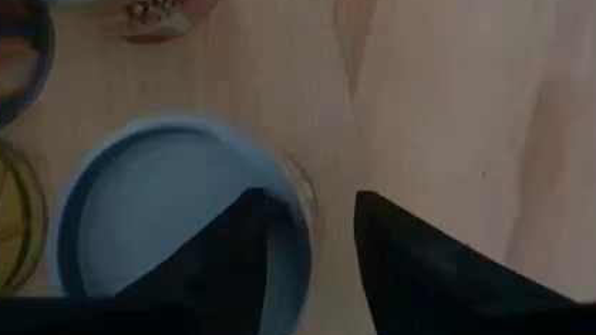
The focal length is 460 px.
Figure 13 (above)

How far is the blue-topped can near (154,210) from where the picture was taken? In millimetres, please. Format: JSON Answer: {"answer_mm": 110}
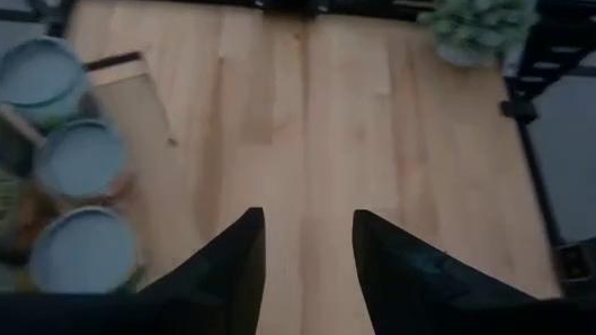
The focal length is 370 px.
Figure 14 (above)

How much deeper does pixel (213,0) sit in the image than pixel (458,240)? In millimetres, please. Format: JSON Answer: {"answer_mm": 139}
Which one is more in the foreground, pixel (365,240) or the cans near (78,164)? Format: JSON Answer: {"answer": "pixel (365,240)"}
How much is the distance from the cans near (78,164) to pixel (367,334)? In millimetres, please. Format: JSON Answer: {"answer_mm": 355}
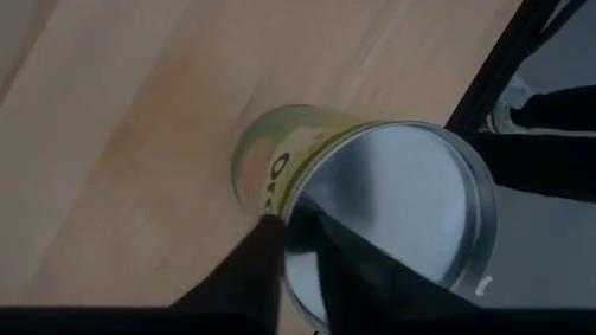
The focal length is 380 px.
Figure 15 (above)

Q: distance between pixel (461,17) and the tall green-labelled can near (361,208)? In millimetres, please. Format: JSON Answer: {"answer_mm": 152}
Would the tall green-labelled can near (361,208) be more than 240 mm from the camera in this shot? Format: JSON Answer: {"answer": false}
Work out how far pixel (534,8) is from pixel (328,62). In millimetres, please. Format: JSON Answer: {"answer_mm": 123}
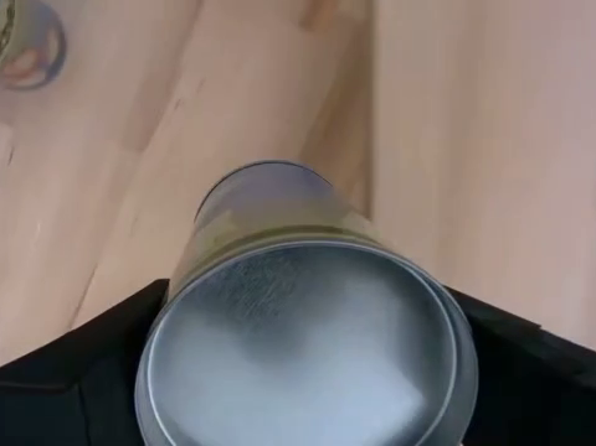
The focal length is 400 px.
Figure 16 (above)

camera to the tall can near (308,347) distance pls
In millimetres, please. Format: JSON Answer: {"answer_mm": 93}
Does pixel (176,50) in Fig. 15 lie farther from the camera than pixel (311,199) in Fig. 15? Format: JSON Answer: {"answer": true}
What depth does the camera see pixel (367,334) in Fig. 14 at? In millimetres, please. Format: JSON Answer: {"answer_mm": 428}
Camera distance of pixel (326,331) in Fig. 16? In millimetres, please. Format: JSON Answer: {"answer_mm": 93}
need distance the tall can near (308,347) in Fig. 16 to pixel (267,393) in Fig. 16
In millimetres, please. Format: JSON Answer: {"answer_mm": 15}
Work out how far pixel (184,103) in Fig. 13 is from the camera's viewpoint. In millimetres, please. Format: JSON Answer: {"answer_mm": 165}
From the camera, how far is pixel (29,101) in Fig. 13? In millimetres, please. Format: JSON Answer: {"answer_mm": 166}
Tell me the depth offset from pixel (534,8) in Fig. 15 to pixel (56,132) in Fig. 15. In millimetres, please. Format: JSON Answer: {"answer_mm": -58}
